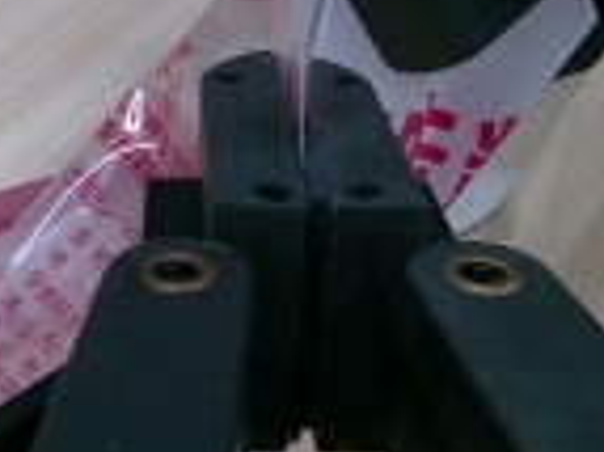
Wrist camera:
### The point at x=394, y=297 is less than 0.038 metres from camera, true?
no

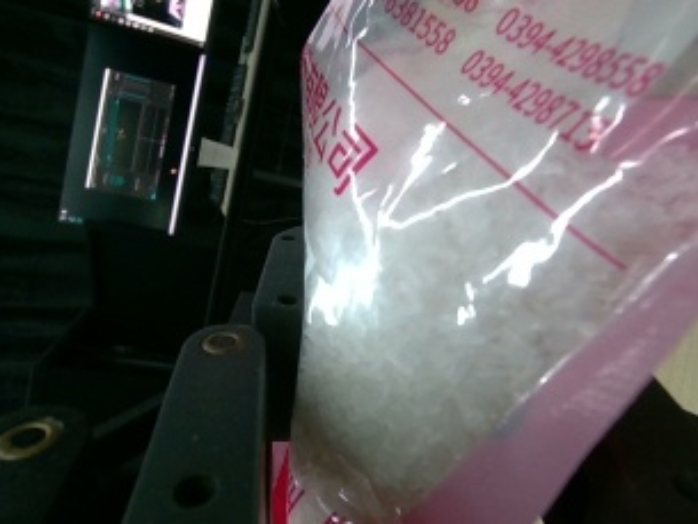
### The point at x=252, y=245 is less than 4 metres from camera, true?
yes

